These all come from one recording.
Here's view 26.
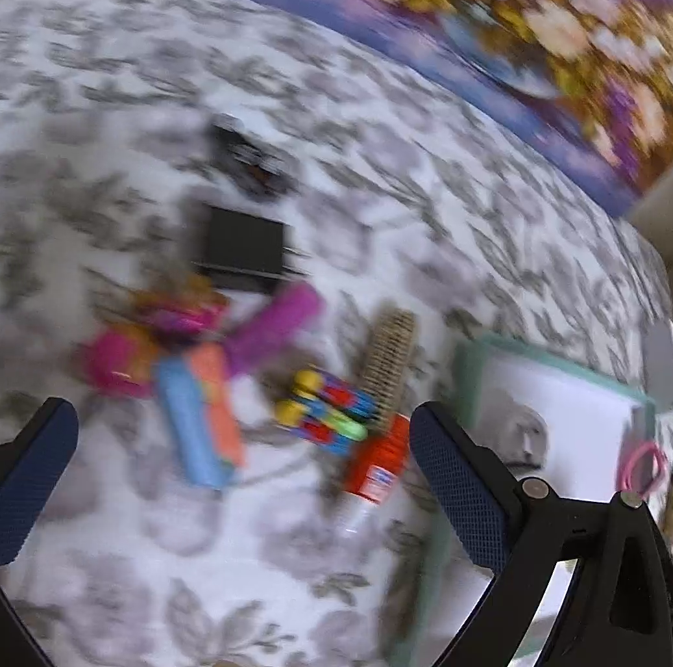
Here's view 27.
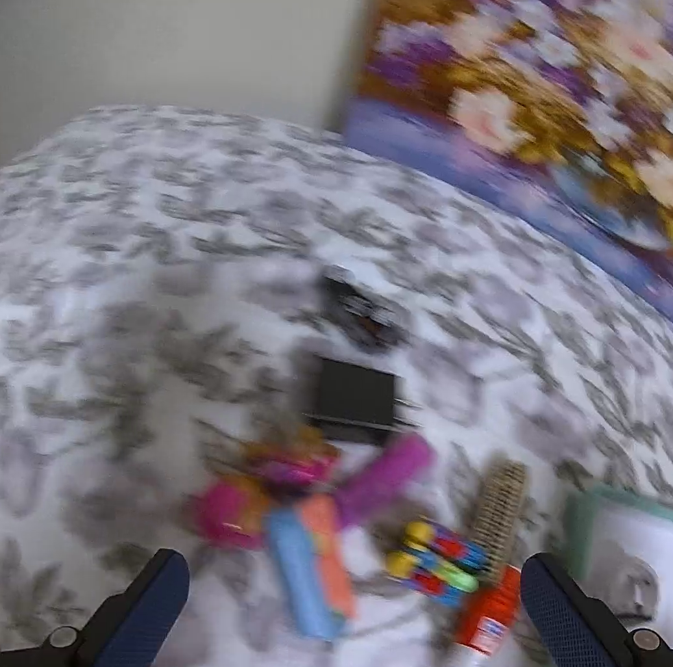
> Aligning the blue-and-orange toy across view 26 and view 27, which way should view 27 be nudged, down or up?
up
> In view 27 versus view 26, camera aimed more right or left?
left
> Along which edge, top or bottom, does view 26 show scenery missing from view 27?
bottom
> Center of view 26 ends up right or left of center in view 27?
right
